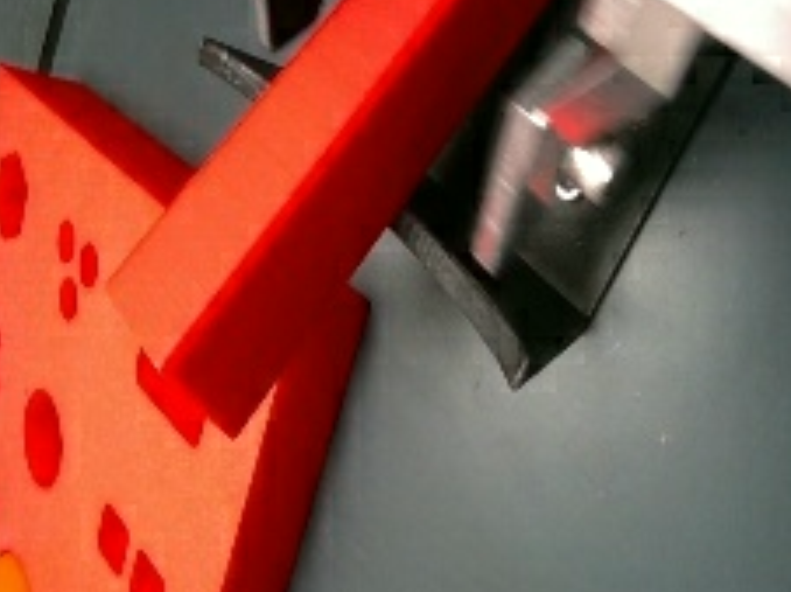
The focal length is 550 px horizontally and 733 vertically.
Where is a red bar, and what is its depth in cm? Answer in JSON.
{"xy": [218, 296], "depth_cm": 10.7}
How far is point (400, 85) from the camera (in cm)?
12.3
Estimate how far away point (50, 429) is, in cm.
28.3
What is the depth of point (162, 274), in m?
0.110
